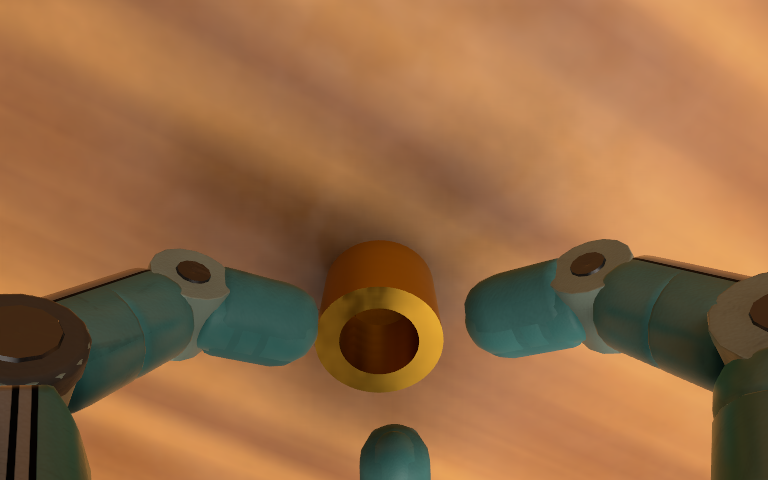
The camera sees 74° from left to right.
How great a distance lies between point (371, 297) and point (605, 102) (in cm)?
7.6

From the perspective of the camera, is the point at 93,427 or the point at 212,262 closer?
the point at 212,262

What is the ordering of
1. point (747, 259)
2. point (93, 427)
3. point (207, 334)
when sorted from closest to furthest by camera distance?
point (207, 334)
point (747, 259)
point (93, 427)

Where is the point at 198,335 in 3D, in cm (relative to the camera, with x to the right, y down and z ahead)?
(-3.6, 1.9, 10.0)

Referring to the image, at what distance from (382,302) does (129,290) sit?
56 mm

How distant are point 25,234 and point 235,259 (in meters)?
0.058

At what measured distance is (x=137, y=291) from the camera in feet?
0.285

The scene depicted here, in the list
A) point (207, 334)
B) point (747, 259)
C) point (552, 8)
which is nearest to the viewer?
point (207, 334)

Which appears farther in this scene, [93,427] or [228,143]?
[93,427]

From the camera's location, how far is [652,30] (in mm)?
121

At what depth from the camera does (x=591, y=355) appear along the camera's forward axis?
161mm

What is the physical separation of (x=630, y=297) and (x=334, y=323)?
0.067 m

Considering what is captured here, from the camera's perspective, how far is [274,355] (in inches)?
4.17

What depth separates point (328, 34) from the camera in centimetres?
12.1

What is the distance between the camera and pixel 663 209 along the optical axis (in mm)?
140

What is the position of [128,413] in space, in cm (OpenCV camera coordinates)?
(-8.5, 5.8, 17.0)

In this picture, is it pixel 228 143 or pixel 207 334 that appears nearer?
pixel 207 334

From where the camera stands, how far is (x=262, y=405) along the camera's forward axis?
6.65 inches

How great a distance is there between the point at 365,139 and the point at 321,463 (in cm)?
11.7

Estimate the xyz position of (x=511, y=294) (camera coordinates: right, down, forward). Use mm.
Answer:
(26, 11, 103)

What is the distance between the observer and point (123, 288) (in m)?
0.086

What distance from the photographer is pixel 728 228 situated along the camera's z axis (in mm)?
143

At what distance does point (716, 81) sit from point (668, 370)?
0.273 feet
